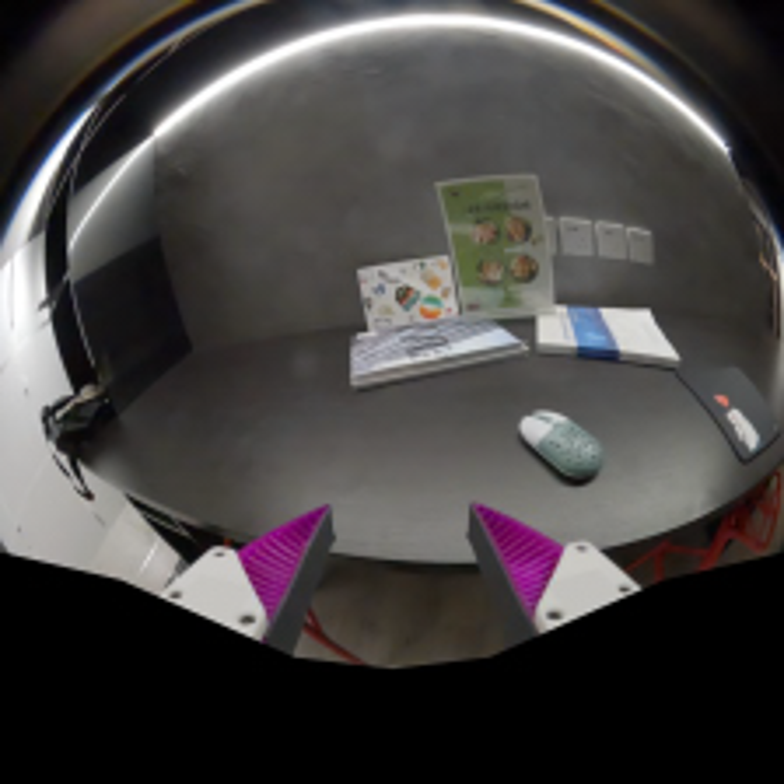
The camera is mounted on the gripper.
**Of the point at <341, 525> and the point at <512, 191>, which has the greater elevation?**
the point at <512, 191>

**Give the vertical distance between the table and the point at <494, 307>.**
2.1 inches

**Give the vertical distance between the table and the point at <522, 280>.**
4.6 inches

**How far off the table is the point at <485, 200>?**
11.5 inches

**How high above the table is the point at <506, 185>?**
12.9 inches

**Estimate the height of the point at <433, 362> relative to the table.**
0.8 inches

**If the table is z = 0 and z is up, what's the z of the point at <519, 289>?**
3.7 inches

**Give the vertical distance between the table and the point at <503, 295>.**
3.2 inches

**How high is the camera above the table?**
9.5 inches

